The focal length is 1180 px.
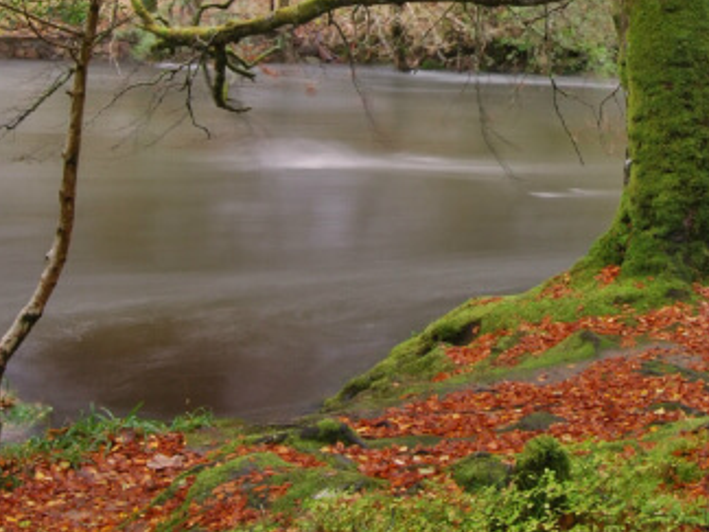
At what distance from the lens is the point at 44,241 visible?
20.0 m

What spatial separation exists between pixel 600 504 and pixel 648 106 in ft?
22.5

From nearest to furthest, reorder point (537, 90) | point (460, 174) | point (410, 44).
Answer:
1. point (410, 44)
2. point (460, 174)
3. point (537, 90)

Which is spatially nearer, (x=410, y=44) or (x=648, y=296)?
(x=648, y=296)

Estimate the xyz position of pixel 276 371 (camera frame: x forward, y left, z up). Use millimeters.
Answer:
(13142, 801, -1129)

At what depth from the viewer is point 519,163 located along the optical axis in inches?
1053

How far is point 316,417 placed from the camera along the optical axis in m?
8.78

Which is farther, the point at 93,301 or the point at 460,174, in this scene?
the point at 460,174

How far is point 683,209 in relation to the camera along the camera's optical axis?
9.85m

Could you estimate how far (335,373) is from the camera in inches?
514

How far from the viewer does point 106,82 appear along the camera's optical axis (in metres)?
34.9

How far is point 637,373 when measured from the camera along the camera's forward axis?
7.95 metres

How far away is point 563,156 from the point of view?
90.5ft

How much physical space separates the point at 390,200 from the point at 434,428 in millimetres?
15979

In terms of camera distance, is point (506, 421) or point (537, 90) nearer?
point (506, 421)

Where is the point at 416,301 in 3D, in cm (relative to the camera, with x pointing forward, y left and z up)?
(1619, -87, -48)

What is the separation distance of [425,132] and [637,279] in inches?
819

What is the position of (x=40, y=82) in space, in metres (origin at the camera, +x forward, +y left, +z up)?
(33.95, 8.38, 5.04)

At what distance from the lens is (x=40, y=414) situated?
11116 millimetres

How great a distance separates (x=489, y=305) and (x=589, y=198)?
1330cm

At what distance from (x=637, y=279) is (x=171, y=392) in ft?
16.3

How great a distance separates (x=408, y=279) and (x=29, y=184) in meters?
10.0

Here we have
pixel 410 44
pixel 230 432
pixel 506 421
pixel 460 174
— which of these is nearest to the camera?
pixel 506 421
